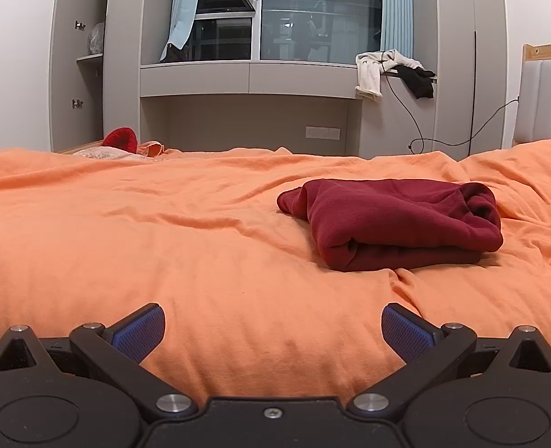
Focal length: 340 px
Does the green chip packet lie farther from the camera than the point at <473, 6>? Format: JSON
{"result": null}
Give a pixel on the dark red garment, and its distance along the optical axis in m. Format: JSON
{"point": [393, 221], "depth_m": 0.286}
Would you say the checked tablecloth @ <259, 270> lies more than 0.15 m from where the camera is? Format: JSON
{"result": null}
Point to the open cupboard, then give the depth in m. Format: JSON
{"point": [85, 50], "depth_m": 1.911}
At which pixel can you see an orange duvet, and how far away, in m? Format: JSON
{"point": [135, 239], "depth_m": 0.299}
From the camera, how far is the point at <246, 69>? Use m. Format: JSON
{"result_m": 1.841}
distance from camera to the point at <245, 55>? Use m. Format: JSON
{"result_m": 2.500}
